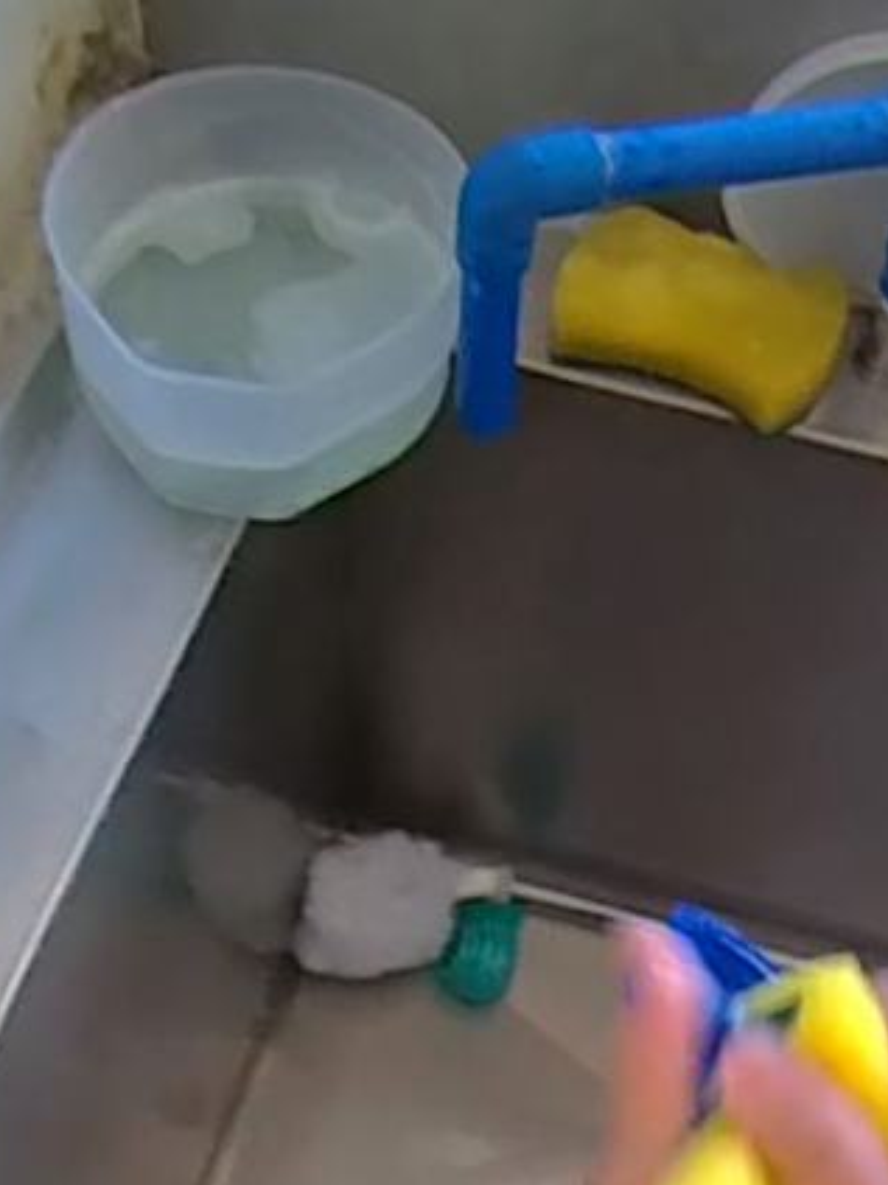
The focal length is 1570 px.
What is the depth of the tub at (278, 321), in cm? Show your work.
Edge pixels: (257, 66), (260, 522)
True size ≈ 15.7 cm
Size in pixels = √((260 - 257)² + (522 - 66)²) = 456 px
Depth = focal length · true size / size in pixels = 1570 · 15.7 / 456 = 54.1 cm
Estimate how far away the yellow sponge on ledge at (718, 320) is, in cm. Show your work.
Edge pixels: (558, 267), (835, 367)
True size ≈ 10.7 cm
Size in pixels = √((835 - 558)² + (367 - 267)²) = 294 px
Depth = focal length · true size / size in pixels = 1570 · 10.7 / 294 = 57.1 cm
